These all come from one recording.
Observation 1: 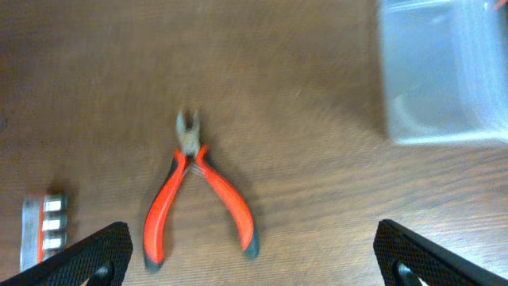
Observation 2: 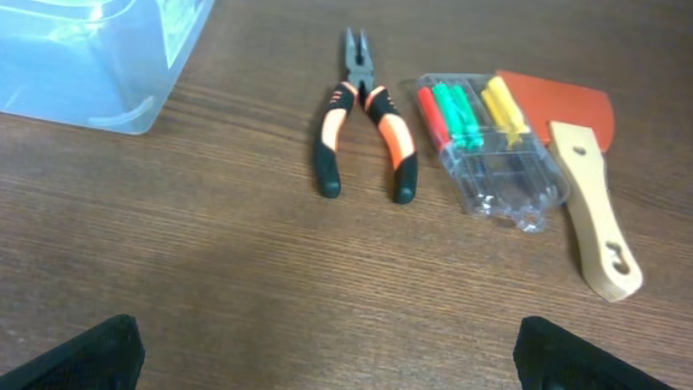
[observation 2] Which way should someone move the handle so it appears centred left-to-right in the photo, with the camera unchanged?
left
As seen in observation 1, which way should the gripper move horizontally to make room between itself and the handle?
right
